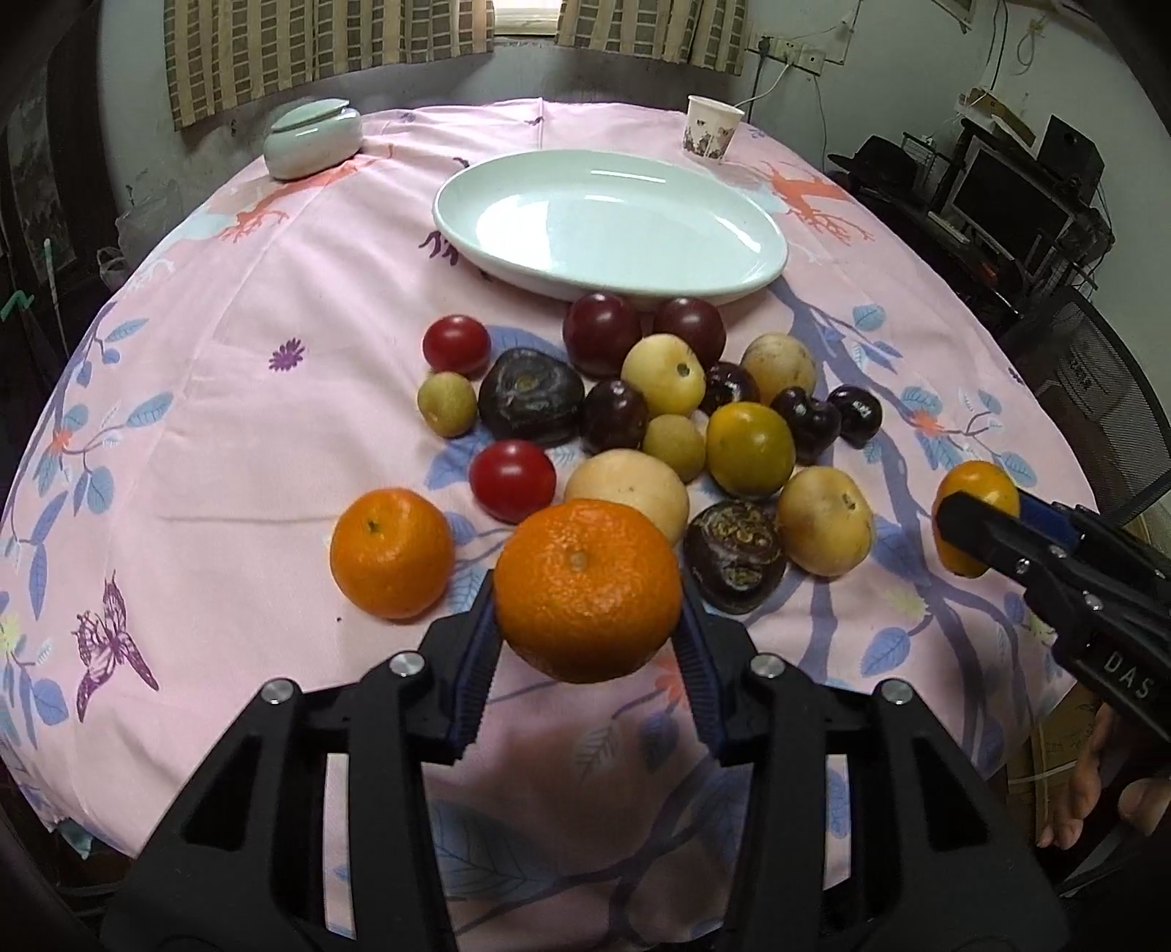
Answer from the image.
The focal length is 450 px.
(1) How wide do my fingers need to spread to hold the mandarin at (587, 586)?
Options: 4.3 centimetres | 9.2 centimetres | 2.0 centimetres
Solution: 4.3 centimetres
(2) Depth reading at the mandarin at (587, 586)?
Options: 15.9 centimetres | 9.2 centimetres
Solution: 9.2 centimetres
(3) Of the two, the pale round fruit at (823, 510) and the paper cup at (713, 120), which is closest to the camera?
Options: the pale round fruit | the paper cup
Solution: the pale round fruit
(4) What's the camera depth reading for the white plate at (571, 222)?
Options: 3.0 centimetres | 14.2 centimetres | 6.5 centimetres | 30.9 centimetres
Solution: 30.9 centimetres
